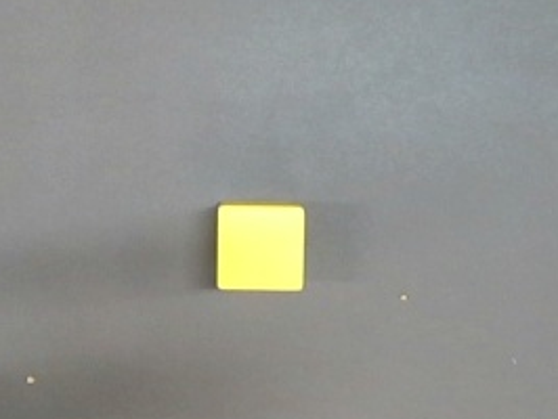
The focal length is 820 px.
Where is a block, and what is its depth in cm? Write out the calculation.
Pixel: (261, 248)
Edge pixels: (212, 247), (309, 247)
Size in the image = 309 - 212 = 97 px
Real size ≈ 5.6 cm
Distance from the camera = focal length · real size / size in the image = 820 · 5.6 / 97 = 47.3 cm
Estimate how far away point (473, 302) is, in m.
0.510
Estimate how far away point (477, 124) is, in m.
0.496
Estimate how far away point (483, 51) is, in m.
0.489
